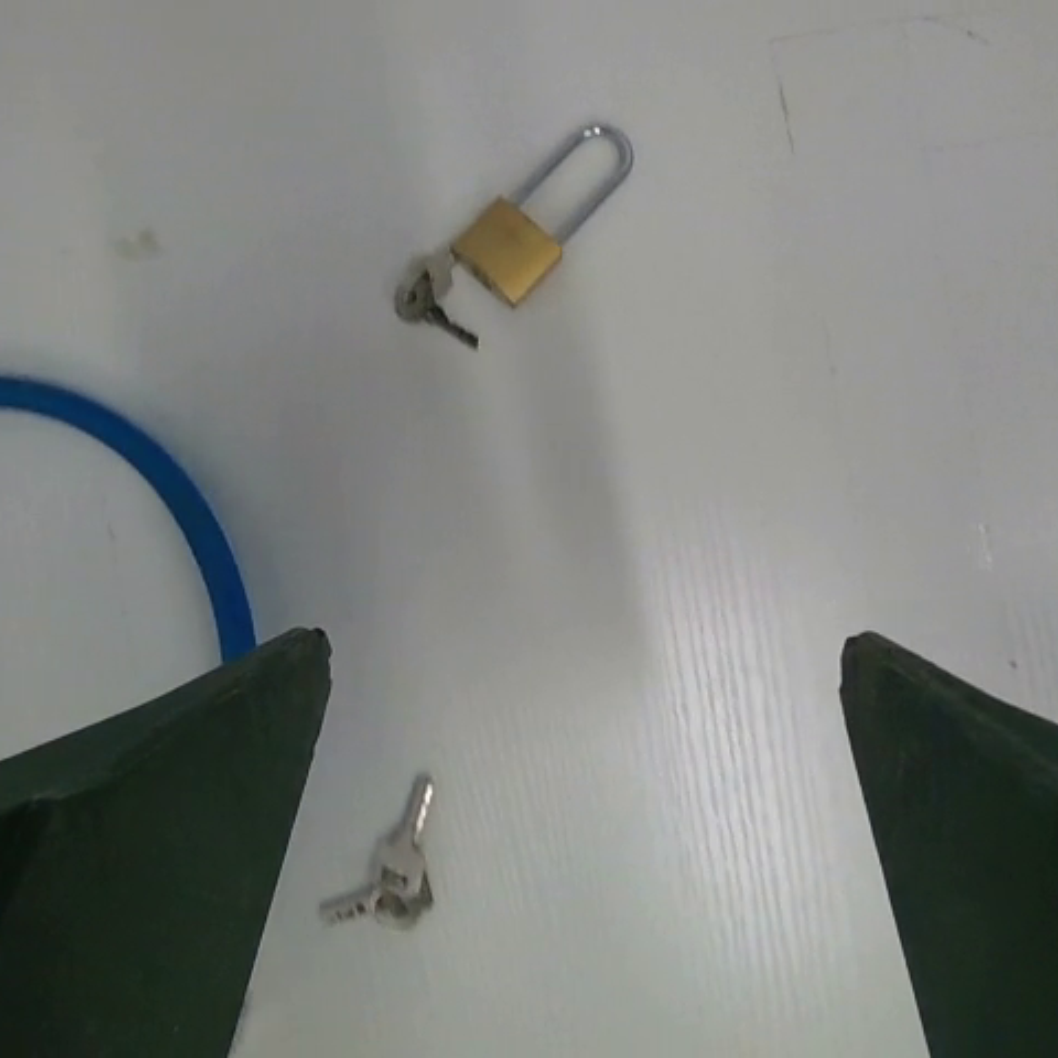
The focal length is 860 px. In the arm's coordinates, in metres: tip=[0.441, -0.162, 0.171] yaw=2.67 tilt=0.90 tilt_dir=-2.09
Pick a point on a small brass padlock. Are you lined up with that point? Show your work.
Small brass padlock: pixel (501, 247)
Where the gripper would land if lowered straight down: (560, 600)
Gap right in the image ≈ -0.022 m
Gap up in the image ≈ 0.122 m
Image right, in the arm's axes = (cos(yaw), sin(yaw)) = (cos(2.67), sin(2.67)) = (-0.891, 0.454)
Image up, in the arm's axes = (-sin(yaw), cos(yaw)) = (-0.454, -0.891)
Move = gap right × image right + gap up × image up = -0.022 × (-0.891, 0.454) + 0.122 × (-0.454, -0.891) = (-0.036, -0.119) m
New position = tip + move = (0.441, -0.162) + (-0.036, -0.119) = (0.405, -0.281) m
Distance to move = √((-0.036)² + (-0.119)²) = 0.124 m
Lined up (within 0.02 m)? 0.124 ≥ 0.02, so no
